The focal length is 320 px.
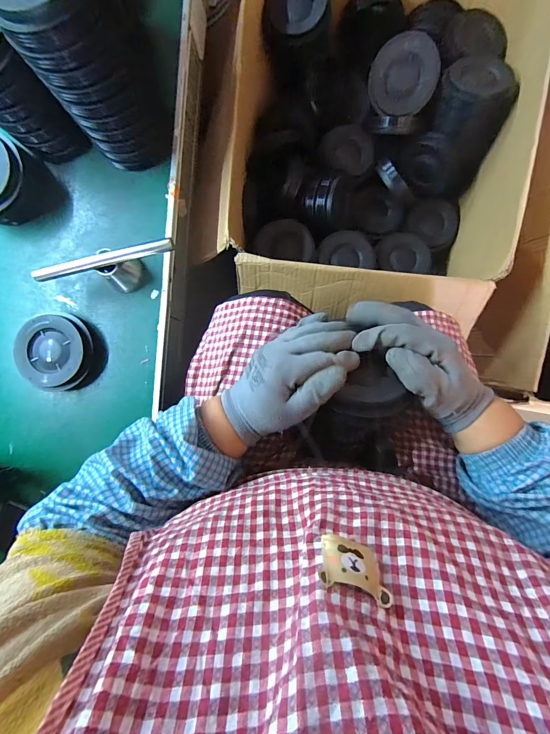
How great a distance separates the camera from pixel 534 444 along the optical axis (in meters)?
0.298

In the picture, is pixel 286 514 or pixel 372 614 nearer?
pixel 372 614

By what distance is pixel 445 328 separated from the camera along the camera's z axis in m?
0.401

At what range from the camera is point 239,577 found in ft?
0.680

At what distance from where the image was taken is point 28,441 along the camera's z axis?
0.512 meters

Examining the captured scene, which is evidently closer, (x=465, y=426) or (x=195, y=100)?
(x=465, y=426)

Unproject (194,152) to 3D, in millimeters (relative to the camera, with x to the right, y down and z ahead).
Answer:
(-165, -437, 659)

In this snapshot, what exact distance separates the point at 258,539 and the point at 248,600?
3.9 centimetres

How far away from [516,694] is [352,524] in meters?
0.106

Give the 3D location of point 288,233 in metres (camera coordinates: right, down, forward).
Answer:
(0.027, -0.267, 0.648)

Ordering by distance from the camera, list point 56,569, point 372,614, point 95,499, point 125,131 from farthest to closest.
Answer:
1. point 125,131
2. point 95,499
3. point 56,569
4. point 372,614

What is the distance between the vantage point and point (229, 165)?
539 mm

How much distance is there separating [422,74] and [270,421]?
0.708 metres

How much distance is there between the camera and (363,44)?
2.338 ft

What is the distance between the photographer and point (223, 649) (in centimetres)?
17.4

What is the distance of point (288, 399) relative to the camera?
28.8 centimetres

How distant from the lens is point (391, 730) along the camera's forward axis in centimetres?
13.4

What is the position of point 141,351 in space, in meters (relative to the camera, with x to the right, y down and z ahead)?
(-0.209, -0.024, 0.505)

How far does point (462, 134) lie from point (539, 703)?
814mm

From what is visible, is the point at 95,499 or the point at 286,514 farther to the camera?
the point at 95,499

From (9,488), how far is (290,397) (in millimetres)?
523

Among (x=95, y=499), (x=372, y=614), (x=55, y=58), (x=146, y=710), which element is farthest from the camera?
(x=55, y=58)

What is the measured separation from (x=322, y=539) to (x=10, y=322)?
57.7 cm
